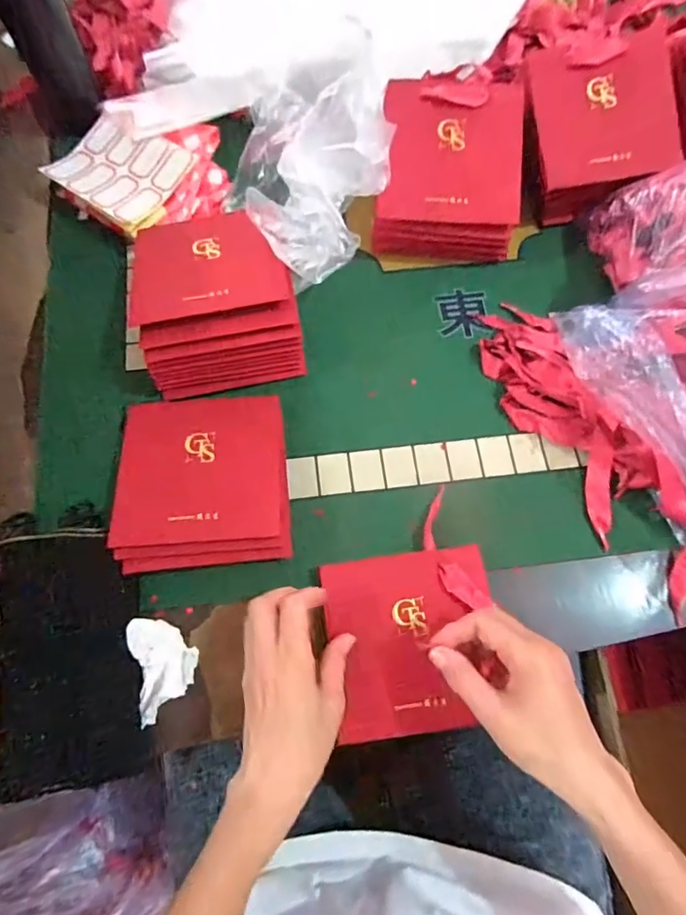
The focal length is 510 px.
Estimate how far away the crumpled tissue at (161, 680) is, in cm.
41.1
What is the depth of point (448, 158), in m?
0.489
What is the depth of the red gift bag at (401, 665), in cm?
41.0
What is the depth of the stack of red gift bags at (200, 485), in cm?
45.1
